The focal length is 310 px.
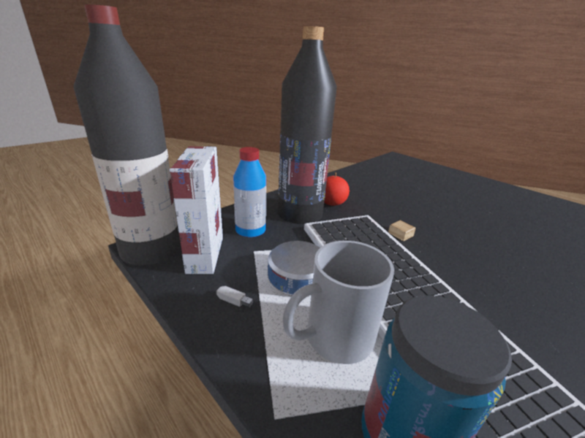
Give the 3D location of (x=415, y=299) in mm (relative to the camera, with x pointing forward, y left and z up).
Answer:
(223, -89, -58)

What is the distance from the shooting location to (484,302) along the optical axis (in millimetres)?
410

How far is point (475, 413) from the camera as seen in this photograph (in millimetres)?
179

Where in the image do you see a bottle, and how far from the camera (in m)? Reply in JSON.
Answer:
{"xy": [126, 141], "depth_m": 0.358}

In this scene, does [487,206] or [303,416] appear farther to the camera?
[487,206]

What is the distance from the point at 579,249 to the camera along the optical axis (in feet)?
1.77

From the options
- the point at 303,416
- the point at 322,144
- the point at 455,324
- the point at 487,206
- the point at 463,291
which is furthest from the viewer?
the point at 487,206

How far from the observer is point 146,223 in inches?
16.25

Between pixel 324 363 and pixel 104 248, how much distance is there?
6.730ft

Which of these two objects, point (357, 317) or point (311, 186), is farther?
point (311, 186)

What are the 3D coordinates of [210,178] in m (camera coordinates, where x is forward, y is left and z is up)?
(0.398, 0.106, 0.052)

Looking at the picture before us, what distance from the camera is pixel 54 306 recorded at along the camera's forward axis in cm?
152.7

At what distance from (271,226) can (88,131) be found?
0.992 feet

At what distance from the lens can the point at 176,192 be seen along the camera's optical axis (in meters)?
0.37

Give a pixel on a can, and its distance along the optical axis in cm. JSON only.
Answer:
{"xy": [292, 266], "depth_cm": 39.9}

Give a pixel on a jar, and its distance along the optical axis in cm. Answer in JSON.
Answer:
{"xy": [436, 372], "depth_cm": 17.6}

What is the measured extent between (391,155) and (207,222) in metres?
0.75

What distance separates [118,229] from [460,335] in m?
0.41

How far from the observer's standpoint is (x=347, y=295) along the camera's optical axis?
27.4 cm

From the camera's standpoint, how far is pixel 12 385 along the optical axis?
117.7cm
